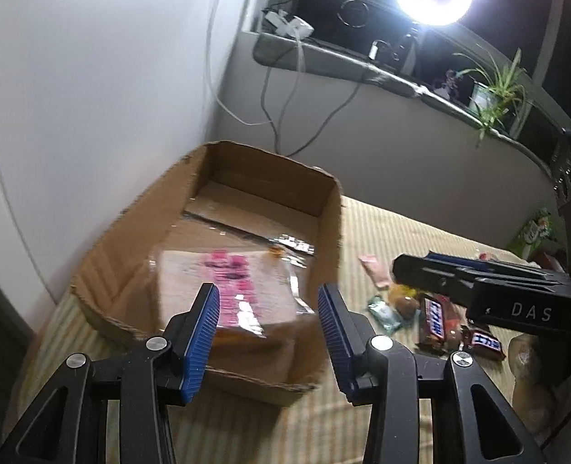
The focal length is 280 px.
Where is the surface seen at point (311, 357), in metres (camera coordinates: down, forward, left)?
(0.088, 0.182, -0.019)

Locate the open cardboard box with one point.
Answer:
(331, 230)

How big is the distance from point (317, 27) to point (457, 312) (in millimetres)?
1452

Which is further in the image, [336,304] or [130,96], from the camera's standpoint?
[130,96]

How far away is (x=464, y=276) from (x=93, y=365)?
0.164 metres

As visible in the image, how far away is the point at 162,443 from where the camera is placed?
43mm

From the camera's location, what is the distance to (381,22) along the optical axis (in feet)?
3.599

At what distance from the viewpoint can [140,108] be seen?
0.273 metres

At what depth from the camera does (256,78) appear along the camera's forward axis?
611 mm

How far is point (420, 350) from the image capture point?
25.1 cm

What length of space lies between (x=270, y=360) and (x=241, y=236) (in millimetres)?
141

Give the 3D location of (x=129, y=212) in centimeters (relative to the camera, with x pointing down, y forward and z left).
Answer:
(-1.5, 20.2, 12.6)

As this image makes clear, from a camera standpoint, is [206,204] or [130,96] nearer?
[130,96]

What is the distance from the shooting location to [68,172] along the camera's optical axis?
17.9 centimetres

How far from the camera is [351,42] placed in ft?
4.024

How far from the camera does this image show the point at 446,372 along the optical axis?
0.067 metres

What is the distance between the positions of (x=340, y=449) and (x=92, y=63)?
35.9 centimetres

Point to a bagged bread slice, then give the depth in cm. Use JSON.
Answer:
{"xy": [224, 279], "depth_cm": 20.8}

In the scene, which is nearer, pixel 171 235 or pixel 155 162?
pixel 171 235
